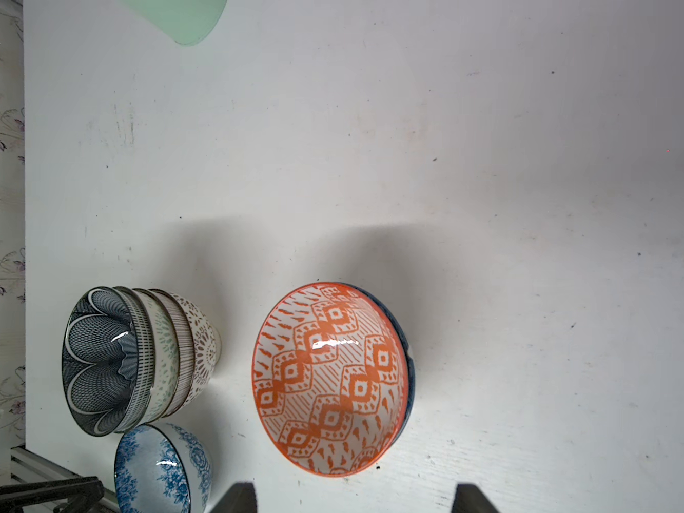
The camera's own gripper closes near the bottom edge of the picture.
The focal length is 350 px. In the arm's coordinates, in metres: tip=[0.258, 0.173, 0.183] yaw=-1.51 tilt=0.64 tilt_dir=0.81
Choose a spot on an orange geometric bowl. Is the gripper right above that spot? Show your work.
Orange geometric bowl: at (331, 364)
Going straight down, the gripper lands at: (457, 379)
Gap right in the picture ≈ -0.092 m
Gap up in the picture ≈ 0.006 m
Picture right, in the arm's axes = (cos(yaw), sin(yaw)) = (cos(-1.51), sin(-1.51)) = (0.061, -0.998)
Picture up, in the arm's axes = (-sin(yaw), cos(yaw)) = (0.998, 0.061)
Move = gap right × picture right + gap up × picture up = -0.092 × (0.061, -0.998) + 0.006 × (0.998, 0.061) = (0.000, 0.092) m
Goal = tip + move = (0.258, 0.173) + (0.000, 0.092) = (0.258, 0.265) m
Distance to move = √(0.000² + 0.092²) = 0.092 m
Lined up (within 0.02 m)? 0.092 ≥ 0.02, so no
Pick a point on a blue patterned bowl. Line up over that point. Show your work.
Blue patterned bowl: at (160, 458)
Going straight down, the gripper lands at: (457, 379)
Gap right in the picture ≈ -0.314 m
Gap up in the picture ≈ -0.112 m
Picture right, in the arm's axes = (cos(yaw), sin(yaw)) = (cos(-1.51), sin(-1.51)) = (0.061, -0.998)
Picture up, in the arm's axes = (-sin(yaw), cos(yaw)) = (0.998, 0.061)
Move = gap right × picture right + gap up × picture up = -0.314 × (0.061, -0.998) + (-0.112) × (0.998, 0.061) = (-0.131, 0.307) m
Goal = tip + move = (0.258, 0.173) + (-0.131, 0.307) = (0.127, 0.480) m
Distance to move = √((-0.131)² + 0.307²) = 0.334 m
Lined up already (within 0.02 m)? 0.334 ≥ 0.02, so no
